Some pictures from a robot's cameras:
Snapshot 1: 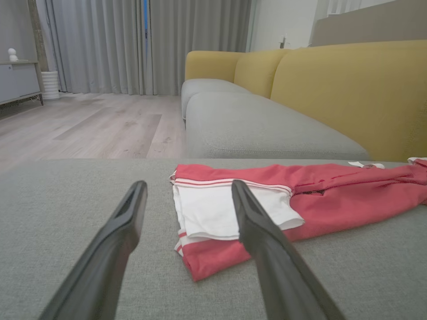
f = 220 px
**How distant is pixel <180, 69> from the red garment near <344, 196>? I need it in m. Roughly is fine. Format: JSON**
{"estimate_m": 3.5}

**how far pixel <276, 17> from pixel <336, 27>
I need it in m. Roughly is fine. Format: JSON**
{"estimate_m": 1.1}

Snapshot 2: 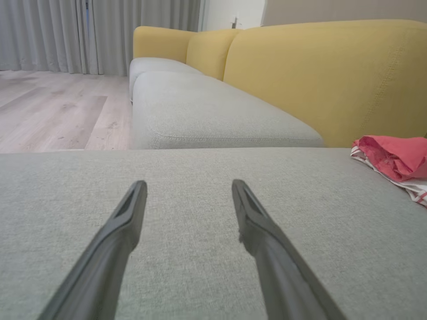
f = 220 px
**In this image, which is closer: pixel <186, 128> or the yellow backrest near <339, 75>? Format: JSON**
{"estimate": "pixel <186, 128>"}

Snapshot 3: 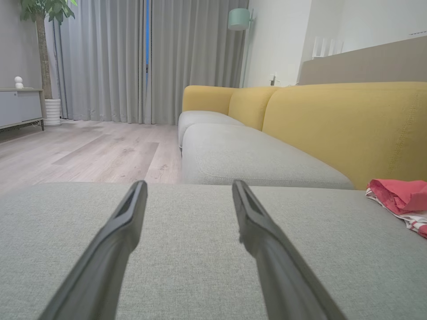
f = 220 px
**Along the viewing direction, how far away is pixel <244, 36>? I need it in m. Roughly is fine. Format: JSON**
{"estimate_m": 3.6}

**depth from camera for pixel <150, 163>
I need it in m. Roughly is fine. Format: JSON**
{"estimate_m": 1.7}

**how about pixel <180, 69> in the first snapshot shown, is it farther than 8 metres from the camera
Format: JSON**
{"estimate": false}

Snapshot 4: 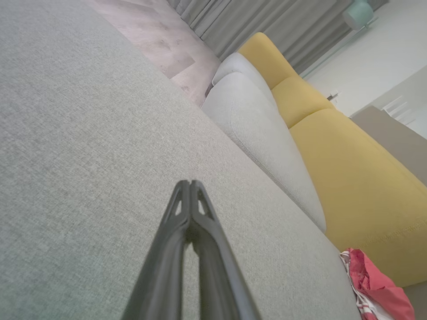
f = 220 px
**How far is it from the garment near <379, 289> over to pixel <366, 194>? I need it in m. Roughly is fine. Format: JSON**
{"estimate_m": 0.5}

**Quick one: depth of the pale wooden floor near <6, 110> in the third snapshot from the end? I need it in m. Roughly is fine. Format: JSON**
{"estimate_m": 1.4}

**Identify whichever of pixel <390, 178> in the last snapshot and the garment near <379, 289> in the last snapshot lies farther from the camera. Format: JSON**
{"estimate": "pixel <390, 178> in the last snapshot"}

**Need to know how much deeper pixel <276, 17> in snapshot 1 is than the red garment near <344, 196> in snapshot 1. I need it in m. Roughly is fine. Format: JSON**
{"estimate_m": 2.1}

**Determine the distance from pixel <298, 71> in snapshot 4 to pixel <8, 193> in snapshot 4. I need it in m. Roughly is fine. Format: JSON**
{"estimate_m": 3.9}

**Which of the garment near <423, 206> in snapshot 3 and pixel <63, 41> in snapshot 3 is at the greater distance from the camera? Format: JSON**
{"estimate": "pixel <63, 41> in snapshot 3"}

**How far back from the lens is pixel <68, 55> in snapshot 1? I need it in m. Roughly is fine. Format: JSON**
{"estimate_m": 3.1}

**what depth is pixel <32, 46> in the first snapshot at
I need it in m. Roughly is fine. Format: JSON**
{"estimate_m": 2.5}

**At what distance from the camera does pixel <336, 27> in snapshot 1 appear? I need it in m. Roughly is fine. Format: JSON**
{"estimate_m": 1.5}

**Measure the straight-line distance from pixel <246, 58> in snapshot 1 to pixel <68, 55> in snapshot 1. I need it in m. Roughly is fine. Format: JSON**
{"estimate_m": 2.7}

